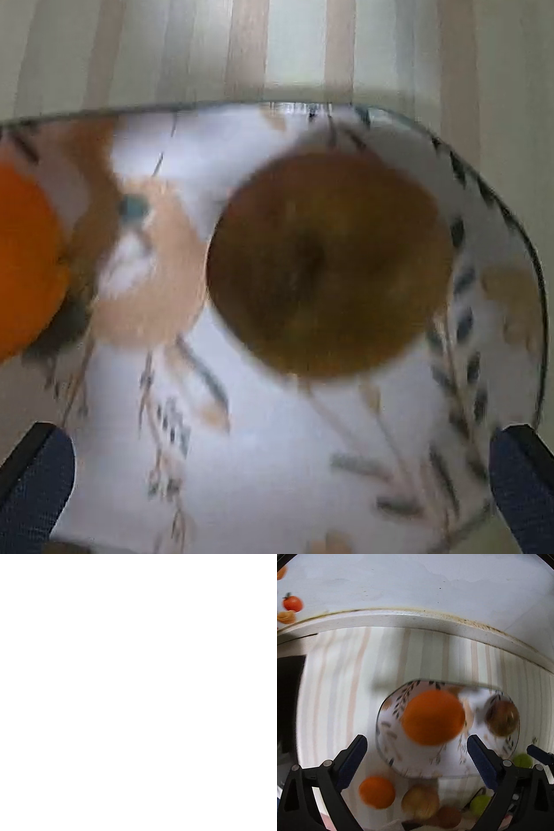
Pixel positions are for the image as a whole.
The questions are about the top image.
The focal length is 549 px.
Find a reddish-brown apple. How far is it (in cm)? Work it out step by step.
Pixel: (328, 261)
Opposite edges: (242, 344), (416, 181)
Span in the image = sqrt((416 - 242)^2 + (344 - 181)^2) = 238 px
Real span: about 5.9 cm
Distance = focal length * real span / span in the image = 549 * 5.9 / 238 = 13.6 cm
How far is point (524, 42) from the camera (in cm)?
18.1
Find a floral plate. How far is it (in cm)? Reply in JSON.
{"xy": [195, 474], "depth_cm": 19.0}
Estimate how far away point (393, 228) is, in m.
0.127
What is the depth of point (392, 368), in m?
0.178
